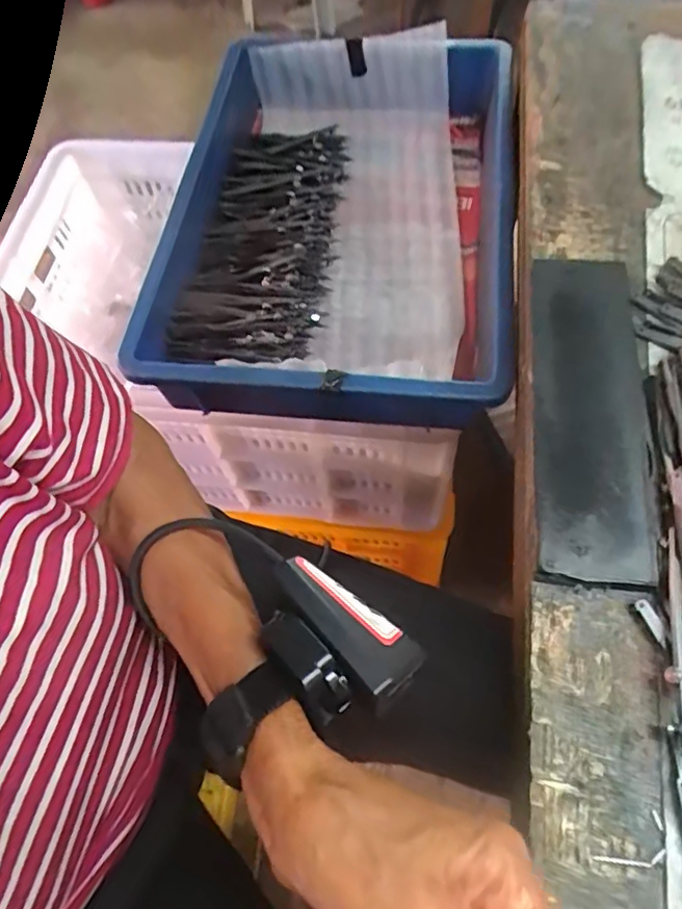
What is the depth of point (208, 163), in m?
0.487
